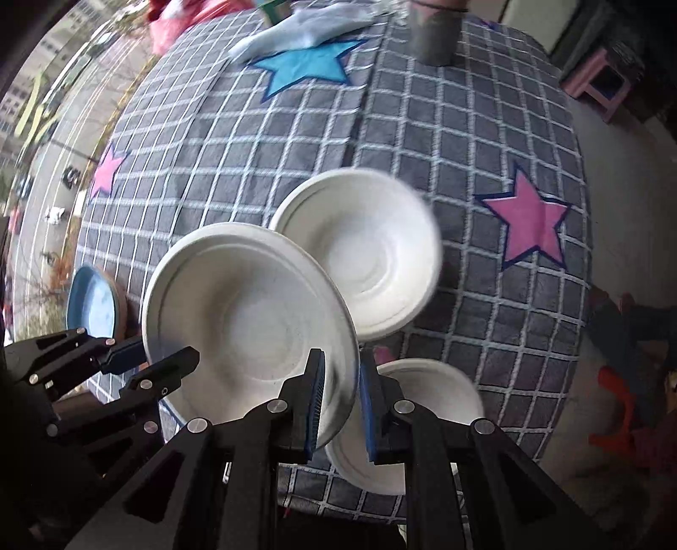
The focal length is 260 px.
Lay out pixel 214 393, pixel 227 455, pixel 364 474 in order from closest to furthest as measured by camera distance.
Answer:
1. pixel 227 455
2. pixel 214 393
3. pixel 364 474

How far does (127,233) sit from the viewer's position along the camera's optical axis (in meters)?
0.258

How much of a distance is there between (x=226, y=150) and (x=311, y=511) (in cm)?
41.1

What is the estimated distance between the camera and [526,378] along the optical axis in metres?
0.196

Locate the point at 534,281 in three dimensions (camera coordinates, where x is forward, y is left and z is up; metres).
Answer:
(0.201, -0.185, 0.008)

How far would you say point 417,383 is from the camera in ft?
0.632

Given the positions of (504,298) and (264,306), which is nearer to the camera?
(264,306)

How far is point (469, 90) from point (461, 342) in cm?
28.8

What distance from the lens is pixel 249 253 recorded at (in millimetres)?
122

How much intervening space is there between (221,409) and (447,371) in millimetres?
157

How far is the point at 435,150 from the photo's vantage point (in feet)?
0.723

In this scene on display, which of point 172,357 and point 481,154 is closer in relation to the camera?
point 172,357

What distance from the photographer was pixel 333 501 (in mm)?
208

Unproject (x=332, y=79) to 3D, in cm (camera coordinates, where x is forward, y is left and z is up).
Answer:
(23.5, 1.1, 24.6)

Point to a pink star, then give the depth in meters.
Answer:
(529, 220), 0.204 meters

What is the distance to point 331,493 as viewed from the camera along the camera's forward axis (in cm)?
21.2

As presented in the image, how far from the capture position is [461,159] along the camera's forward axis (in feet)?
0.712

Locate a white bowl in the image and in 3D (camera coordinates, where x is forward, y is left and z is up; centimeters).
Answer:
(372, 250), at (22.1, -2.6, 3.3)

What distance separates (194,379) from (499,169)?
0.321 metres
